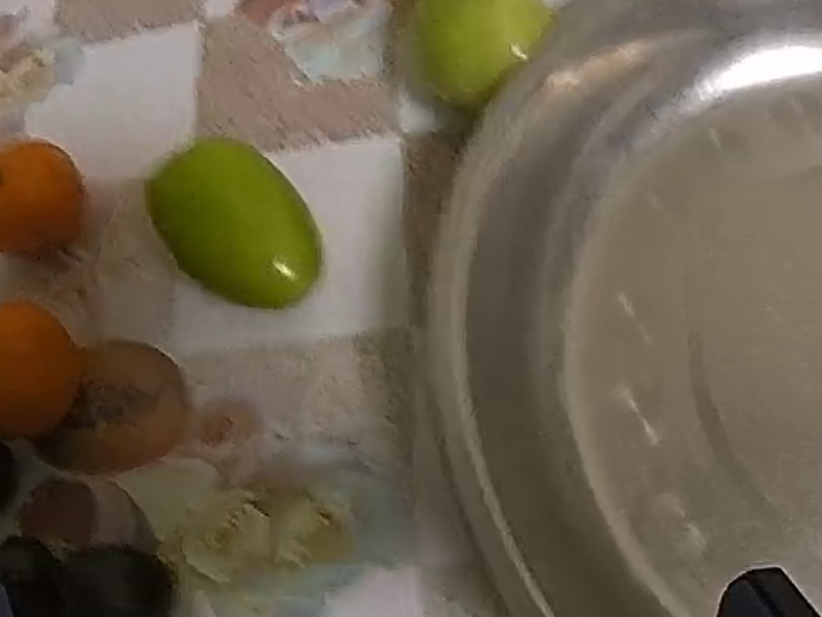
Q: Measure the width of the green fruit at [237, 227] from the image.
A. 0.035 m B. 0.024 m C. 0.077 m D. 0.052 m
A: A
Q: Camera-to-dark round fruit at [118, 589] range?
A. 0.196 m B. 0.275 m
A: A
Q: Tell me the distance from the viewpoint to the green fruit at [237, 227].
A. 0.098 m B. 0.145 m C. 0.213 m
A: C
Q: Could you tell me how far apart the dark round fruit at [118, 589] and the green fruit at [237, 227] really are?
A. 0.058 m B. 0.092 m
A: B
